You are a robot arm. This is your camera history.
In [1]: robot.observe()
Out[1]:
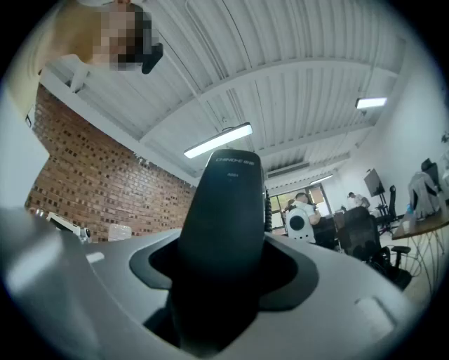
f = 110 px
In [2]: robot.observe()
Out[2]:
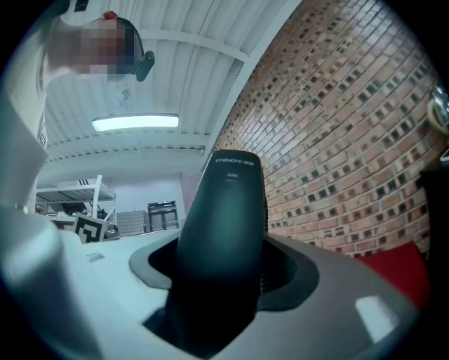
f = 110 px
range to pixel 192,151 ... 312.8 cm
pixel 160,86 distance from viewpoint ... 129.4 cm
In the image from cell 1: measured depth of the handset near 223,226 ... 7.8 cm
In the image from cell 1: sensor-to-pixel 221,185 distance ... 9.6 cm
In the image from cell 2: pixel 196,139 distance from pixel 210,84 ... 135.6 cm
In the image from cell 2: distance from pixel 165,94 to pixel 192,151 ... 181.4 cm
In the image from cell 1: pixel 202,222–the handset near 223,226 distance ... 1.6 cm
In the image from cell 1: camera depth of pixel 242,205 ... 8.6 cm
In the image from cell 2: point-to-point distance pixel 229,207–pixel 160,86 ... 223.0 cm
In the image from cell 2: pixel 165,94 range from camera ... 144.1 cm
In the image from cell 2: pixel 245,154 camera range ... 10.7 cm
